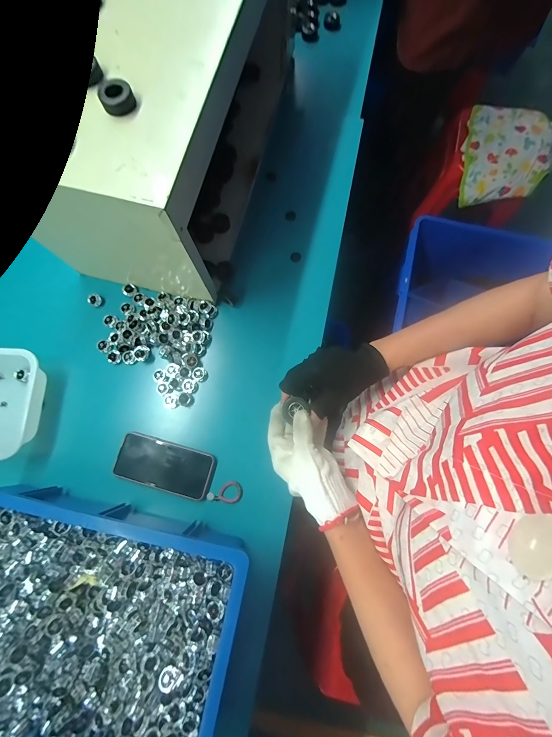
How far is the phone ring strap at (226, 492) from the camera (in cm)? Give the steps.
Opposite edges: (207, 500), (239, 483)
Physical size across the view: about 6.3 cm
Apparent size = sqrt((239 - 207)^2 + (500 - 483)^2) = 36 px
Focal length: about 300 px
Distance from the camera = focal length * physical size / apparent size = 300 * 6.3 / 36 = 52.5 cm
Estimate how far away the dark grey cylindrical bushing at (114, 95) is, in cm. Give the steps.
Opposite edges: (98, 98), (135, 98)
Physical size across the view: about 4.3 cm
Apparent size = 135 - 98 = 37 px
Distance from the camera = focal length * physical size / apparent size = 300 * 4.3 / 37 = 34.9 cm
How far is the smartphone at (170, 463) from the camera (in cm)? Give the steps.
Opposite edges: (118, 452), (211, 480)
Physical size across the view: about 17.0 cm
Apparent size = sqrt((211 - 118)^2 + (480 - 452)^2) = 97 px
Distance from the camera = focal length * physical size / apparent size = 300 * 17.0 / 97 = 52.6 cm
